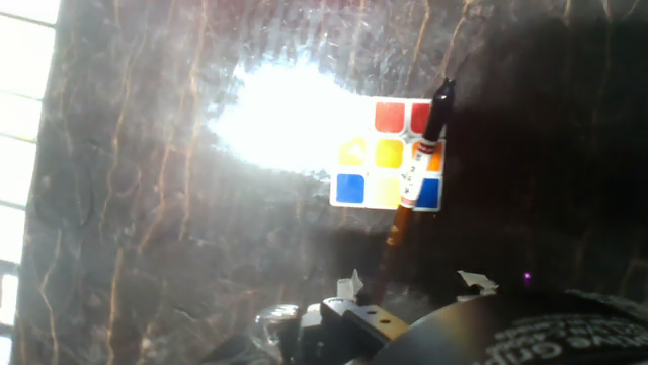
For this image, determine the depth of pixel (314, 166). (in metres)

0.284 metres

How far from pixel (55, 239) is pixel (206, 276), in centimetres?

10.0 centimetres

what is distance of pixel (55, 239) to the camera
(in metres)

0.298 metres

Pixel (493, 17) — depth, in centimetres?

26.8 centimetres

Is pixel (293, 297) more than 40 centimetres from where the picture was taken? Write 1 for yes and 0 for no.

0

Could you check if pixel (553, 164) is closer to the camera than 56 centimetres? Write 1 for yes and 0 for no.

1

